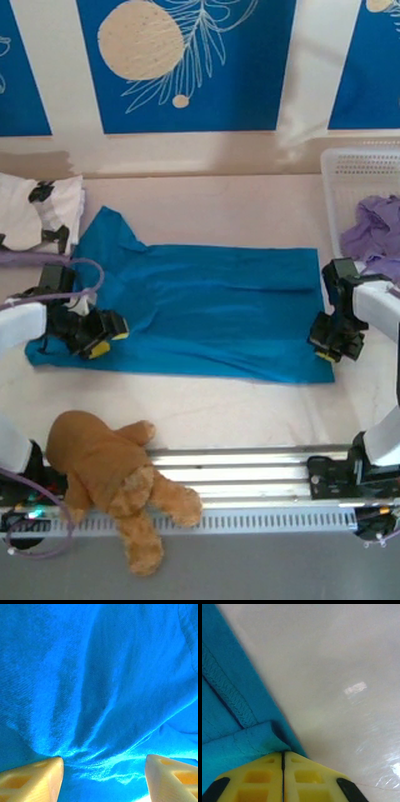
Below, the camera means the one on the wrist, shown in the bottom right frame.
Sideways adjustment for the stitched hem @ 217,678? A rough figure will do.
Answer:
Left: 3 cm.
